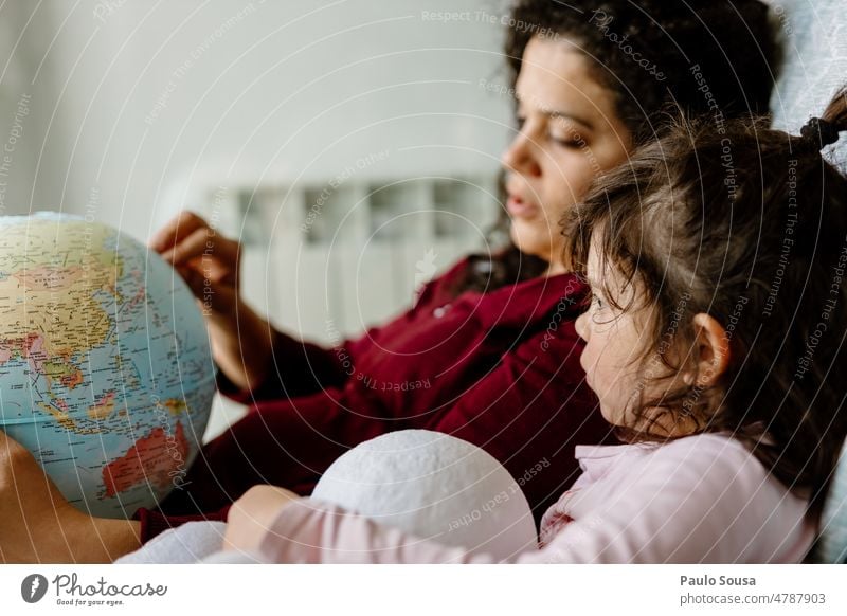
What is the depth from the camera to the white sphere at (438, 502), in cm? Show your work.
Opposite edges: (328, 467), (537, 544)
Real span parallel to the image plane ~ 12.4 cm
Span in the image = sqrt((537 - 328)**2 + (544 - 467)**2) = 223 px
Focal length ~ 810 px
Distance = focal length * real span / span in the image = 810 * 12.4 / 223 = 45.0 cm
